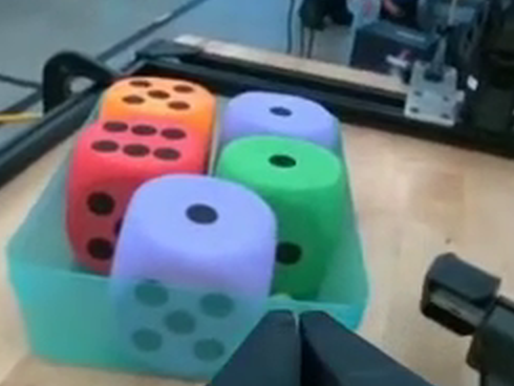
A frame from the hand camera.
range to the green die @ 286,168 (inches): 16.0
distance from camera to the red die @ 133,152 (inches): 16.2
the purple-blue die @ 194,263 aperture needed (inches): 3.0
